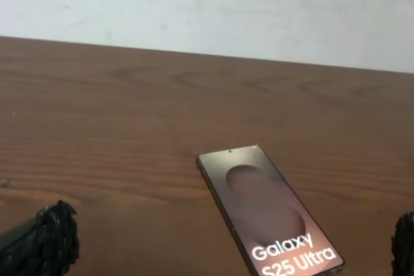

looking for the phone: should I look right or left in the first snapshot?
Right.

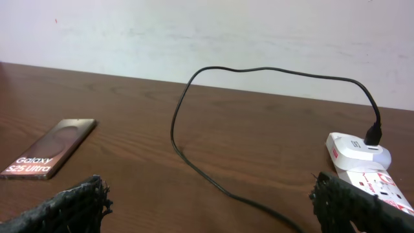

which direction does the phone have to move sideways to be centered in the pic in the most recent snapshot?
Right.

